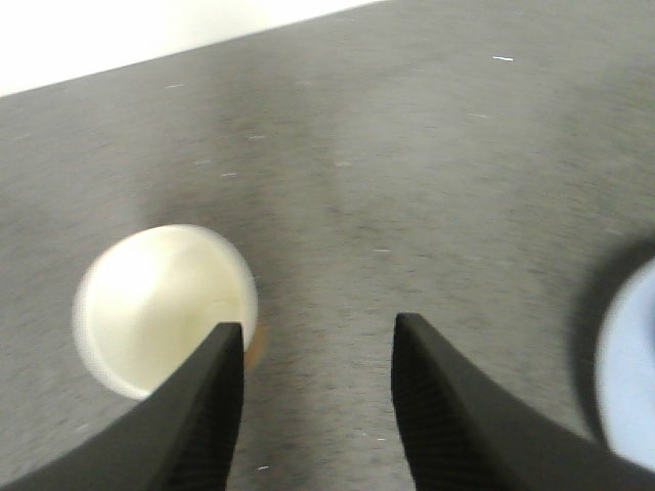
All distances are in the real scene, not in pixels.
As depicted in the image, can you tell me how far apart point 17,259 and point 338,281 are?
25.7 centimetres

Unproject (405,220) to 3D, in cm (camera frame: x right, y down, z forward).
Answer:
(7.1, -0.2, 39.7)

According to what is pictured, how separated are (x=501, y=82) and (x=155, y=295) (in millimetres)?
330

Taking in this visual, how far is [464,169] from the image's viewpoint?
1.342 feet

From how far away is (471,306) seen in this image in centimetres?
36.9

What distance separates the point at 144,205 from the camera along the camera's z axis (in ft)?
1.37

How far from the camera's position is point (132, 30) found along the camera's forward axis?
45.7 centimetres

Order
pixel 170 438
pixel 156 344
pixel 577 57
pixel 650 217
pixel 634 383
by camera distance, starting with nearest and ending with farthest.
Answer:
pixel 170 438, pixel 156 344, pixel 634 383, pixel 650 217, pixel 577 57

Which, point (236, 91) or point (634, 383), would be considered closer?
point (634, 383)

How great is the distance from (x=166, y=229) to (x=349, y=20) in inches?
11.39

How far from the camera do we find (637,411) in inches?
12.70

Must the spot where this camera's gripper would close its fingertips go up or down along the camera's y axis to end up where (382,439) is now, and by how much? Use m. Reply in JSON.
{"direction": "down", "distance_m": 0.116}

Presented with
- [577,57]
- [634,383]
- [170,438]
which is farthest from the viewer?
[577,57]

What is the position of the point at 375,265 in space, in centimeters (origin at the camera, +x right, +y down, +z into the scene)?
(4.6, 3.3, 38.7)

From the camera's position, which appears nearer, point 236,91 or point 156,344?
point 156,344

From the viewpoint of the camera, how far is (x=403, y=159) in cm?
41.6

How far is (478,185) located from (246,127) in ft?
0.65

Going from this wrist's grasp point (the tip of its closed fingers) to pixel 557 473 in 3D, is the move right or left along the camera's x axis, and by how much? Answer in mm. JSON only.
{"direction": "right", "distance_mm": 29}

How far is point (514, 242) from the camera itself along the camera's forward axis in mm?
384

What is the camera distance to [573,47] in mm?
443

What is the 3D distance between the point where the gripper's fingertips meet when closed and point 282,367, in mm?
256

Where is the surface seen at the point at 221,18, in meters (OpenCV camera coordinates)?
(-0.087, -0.188, 0.470)

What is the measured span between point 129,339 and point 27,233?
19.8 centimetres

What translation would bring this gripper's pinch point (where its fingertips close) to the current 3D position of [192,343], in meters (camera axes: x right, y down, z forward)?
(-0.078, 0.046, 0.201)

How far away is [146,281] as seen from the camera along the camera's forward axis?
0.29 metres

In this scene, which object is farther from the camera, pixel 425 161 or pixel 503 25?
pixel 503 25

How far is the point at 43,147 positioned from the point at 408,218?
32.0cm
